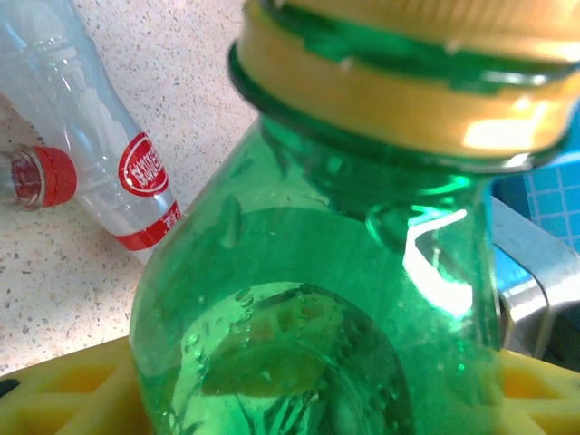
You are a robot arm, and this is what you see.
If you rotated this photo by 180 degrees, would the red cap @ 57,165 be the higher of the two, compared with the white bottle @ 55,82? Yes.
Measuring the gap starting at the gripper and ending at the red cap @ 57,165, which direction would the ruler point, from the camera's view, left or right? Left.
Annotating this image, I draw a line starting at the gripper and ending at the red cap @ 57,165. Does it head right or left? Left.
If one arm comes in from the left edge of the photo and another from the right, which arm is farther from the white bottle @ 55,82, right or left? Right.
